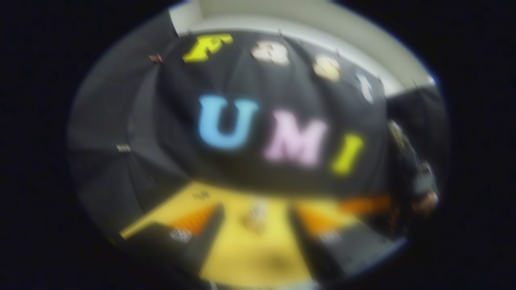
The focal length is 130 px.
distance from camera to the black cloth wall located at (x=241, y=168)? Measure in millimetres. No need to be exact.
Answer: 742
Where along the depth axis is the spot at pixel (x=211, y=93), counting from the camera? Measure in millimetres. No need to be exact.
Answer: 629
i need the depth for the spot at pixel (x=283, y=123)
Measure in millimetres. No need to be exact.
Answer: 685
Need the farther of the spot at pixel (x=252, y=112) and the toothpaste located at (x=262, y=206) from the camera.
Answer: spot at pixel (x=252, y=112)
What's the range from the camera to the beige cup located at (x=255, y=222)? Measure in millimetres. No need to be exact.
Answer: 430
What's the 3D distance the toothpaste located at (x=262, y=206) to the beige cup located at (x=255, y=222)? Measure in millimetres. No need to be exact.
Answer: 84
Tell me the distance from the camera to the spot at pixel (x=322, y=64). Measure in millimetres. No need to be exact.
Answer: 604
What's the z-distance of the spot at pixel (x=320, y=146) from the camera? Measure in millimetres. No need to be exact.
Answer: 724
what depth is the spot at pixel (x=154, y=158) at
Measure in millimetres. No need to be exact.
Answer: 602
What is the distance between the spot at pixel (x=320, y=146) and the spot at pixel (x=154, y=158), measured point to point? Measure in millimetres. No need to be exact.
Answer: 1031
